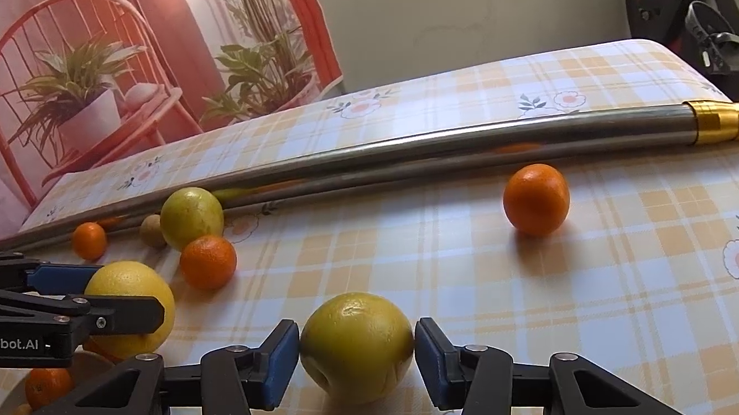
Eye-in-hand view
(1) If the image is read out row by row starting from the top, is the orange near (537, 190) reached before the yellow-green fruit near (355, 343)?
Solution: yes
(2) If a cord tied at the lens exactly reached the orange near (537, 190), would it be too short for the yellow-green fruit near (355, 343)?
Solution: no
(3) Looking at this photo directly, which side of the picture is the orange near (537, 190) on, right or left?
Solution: right
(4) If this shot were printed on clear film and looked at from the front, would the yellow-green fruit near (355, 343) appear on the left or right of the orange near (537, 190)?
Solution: left
